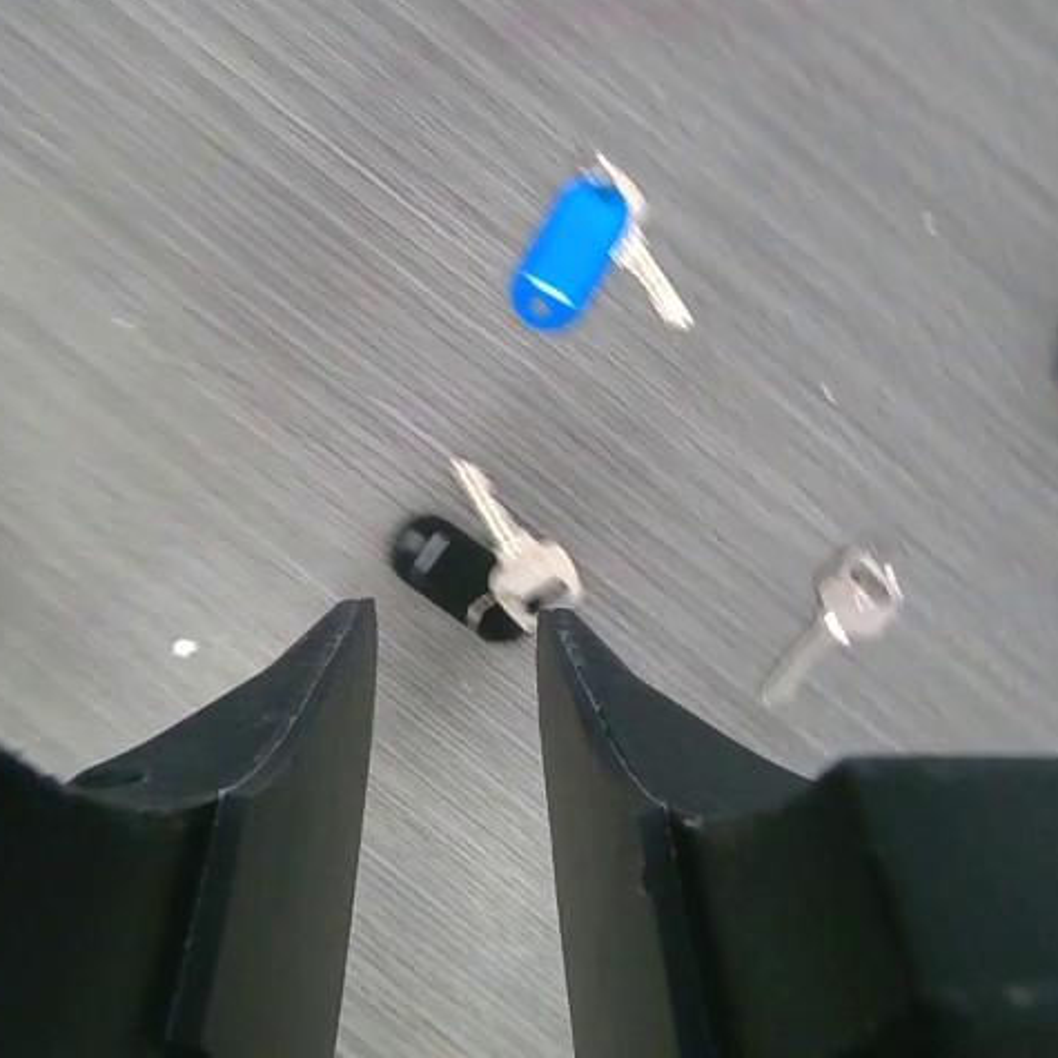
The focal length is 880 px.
1. Looking from the bottom of the picture upward, is the small metal key at <860, 595> seen later than the blue-headed key at <560, 277>?
no
2. Scanning this image left to right, as in English, would you reach the small metal key at <860, 595> after or before the centre?
after
3. Suppose the photo fades out column by column, beginning on the right. Is the small metal key at <860, 595> gone before the middle of the picture?
yes
